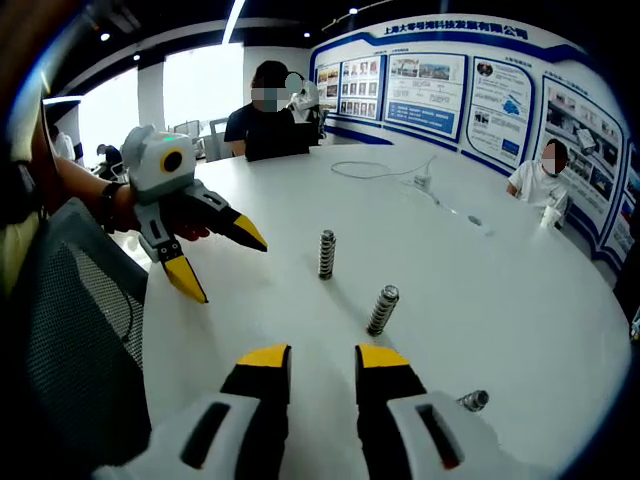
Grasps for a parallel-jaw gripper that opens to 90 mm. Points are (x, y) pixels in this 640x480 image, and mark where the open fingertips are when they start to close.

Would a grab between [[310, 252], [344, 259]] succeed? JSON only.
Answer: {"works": true}

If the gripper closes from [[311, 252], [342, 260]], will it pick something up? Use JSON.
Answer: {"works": true}

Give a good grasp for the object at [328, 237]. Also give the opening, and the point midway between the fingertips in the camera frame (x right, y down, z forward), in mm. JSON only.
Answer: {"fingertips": [[313, 255], [339, 259]], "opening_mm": 27, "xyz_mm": [3, 11, 220]}

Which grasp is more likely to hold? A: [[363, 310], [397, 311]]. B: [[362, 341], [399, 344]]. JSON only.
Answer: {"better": "A", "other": "misses"}

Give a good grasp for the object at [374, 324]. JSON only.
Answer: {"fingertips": [[352, 304], [409, 322]]}

